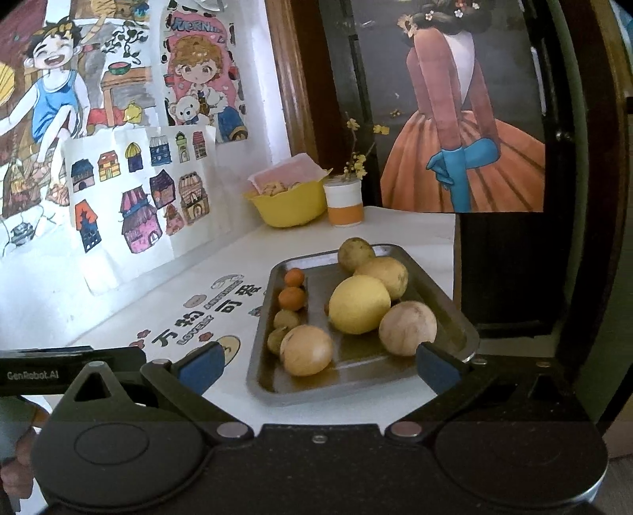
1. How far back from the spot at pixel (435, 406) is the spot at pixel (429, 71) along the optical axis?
657 millimeters
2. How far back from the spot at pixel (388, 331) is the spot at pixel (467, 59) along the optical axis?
419 millimeters
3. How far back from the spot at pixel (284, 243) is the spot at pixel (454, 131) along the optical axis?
182 millimeters
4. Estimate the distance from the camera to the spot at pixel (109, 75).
331 millimeters
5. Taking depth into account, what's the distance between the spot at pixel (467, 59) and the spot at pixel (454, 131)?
260 millimeters
